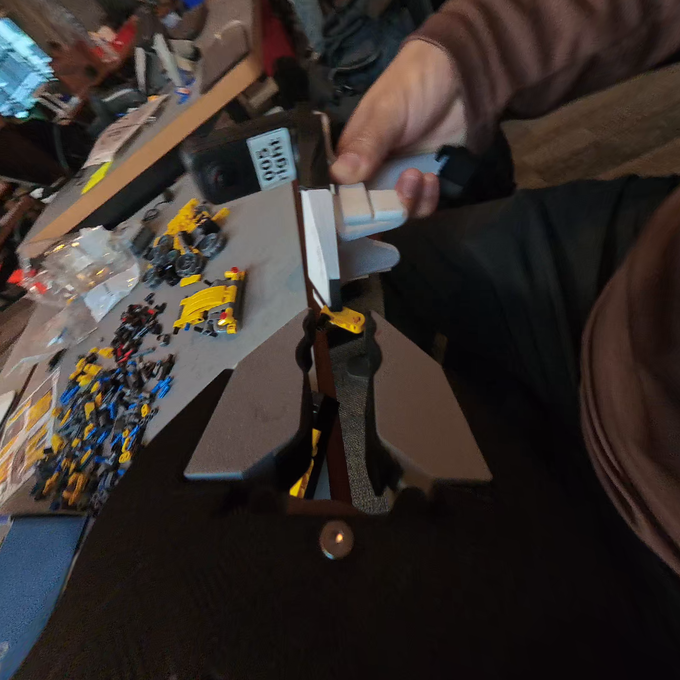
[INFO] deeper object, the point at column 282, row 447 vs the point at column 14, row 396: The point at column 14, row 396.
[INFO] the point at column 250, row 440 → the point at column 282, row 447 length: 0.9 centimetres.
[INFO] measured depth of the point at column 144, row 295: 45.2 centimetres.
[INFO] distance from the point at column 14, row 396 to the point at column 608, row 369: 83.7 centimetres.
[INFO] the point at column 250, row 440 camera range: 7.1 centimetres.
[INFO] the point at column 552, row 196 or the point at column 608, row 369 in front: The point at column 608, row 369.
[INFO] camera-to-point at column 151, row 351 distance: 36.4 centimetres.
[INFO] distance from the point at column 151, row 351 to the point at column 144, row 295: 14.1 centimetres.
